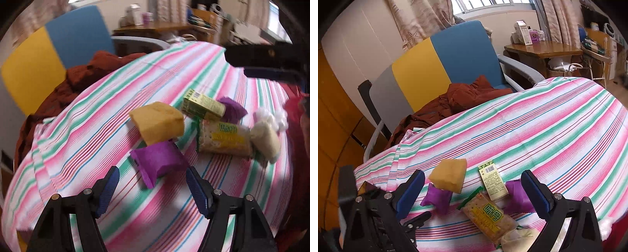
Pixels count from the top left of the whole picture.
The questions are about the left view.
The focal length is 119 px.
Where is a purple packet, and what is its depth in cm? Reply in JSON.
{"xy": [160, 163], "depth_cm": 12.9}
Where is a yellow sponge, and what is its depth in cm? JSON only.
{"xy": [158, 121], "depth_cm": 14.3}
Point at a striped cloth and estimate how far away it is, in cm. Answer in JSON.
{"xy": [100, 124], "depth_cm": 19.8}
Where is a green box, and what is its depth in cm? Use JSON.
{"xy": [203, 105], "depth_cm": 17.0}
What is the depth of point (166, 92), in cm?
22.8
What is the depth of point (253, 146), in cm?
14.3
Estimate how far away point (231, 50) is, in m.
0.054
